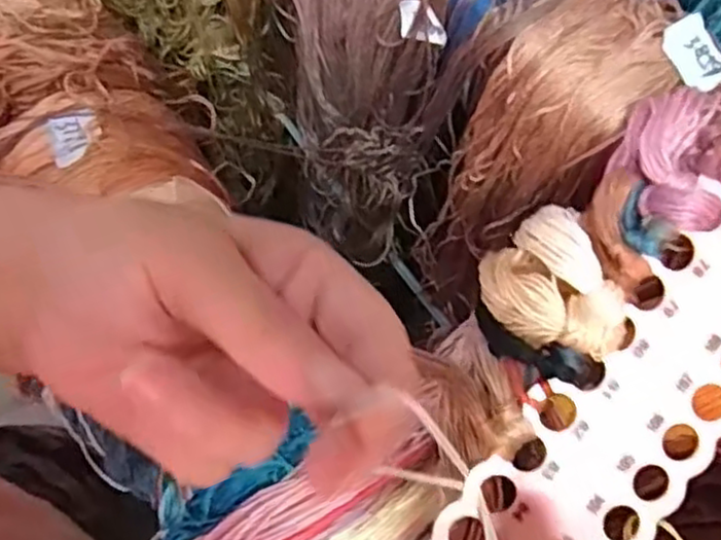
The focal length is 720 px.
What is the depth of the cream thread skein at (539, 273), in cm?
22.7
